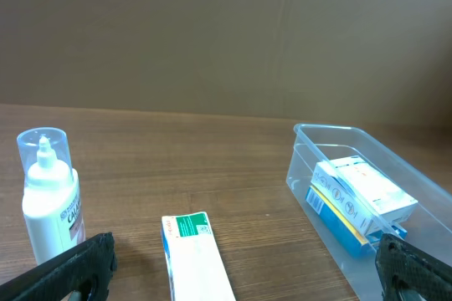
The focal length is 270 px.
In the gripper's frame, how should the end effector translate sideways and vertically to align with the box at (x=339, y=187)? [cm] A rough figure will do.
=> 11 centimetres right / 11 centimetres down
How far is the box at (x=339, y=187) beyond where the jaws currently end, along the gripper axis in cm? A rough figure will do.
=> 21 centimetres
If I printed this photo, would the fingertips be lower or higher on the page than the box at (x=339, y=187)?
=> lower
